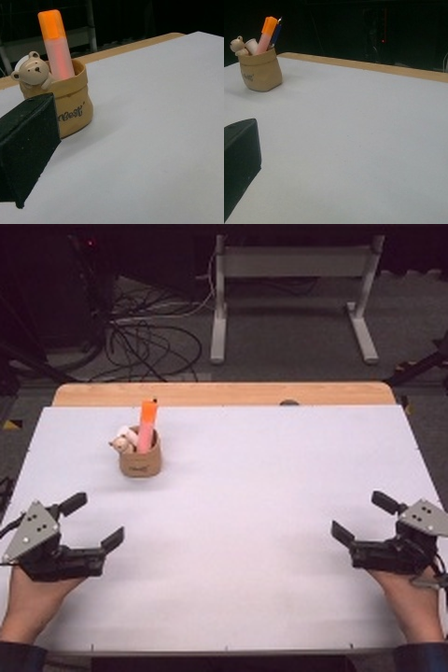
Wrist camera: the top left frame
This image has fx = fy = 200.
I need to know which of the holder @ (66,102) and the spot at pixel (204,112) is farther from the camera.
the spot at pixel (204,112)

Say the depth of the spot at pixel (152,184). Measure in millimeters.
198 mm

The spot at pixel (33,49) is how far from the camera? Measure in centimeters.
169.3 cm

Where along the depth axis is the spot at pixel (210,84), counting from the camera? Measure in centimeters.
35.9 cm

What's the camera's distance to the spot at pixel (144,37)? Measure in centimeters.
280.1 cm

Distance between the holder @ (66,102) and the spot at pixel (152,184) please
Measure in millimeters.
131 mm

